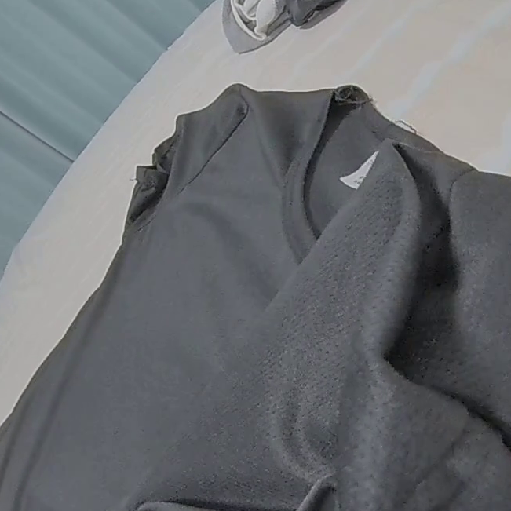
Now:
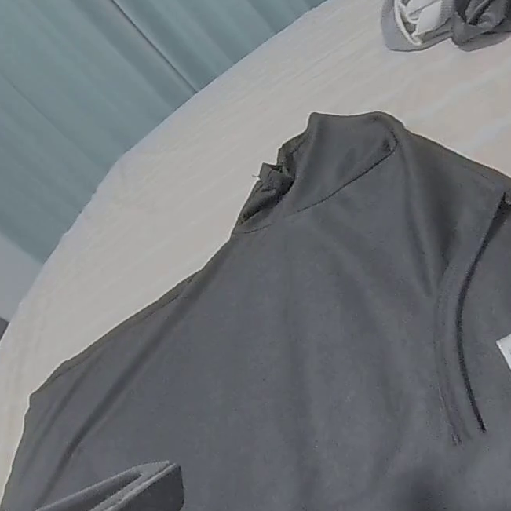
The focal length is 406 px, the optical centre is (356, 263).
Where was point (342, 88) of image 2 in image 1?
[202, 101]
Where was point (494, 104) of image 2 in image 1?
[339, 60]
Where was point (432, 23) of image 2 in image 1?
[271, 13]
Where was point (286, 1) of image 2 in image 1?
[142, 50]
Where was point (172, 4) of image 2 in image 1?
[30, 79]
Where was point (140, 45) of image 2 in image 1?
[8, 129]
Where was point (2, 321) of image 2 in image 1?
out of view
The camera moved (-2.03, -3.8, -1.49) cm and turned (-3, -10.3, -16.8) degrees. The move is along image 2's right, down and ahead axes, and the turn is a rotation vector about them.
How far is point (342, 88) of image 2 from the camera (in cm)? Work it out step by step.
Same point in image 1: (202, 101)
Lens distortion: too large to triangulate
Depth by eye ≈ 48.4 cm
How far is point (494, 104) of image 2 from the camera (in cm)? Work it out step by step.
Same point in image 1: (339, 60)
Lens distortion: too large to triangulate
Depth by eye ≈ 28.9 cm
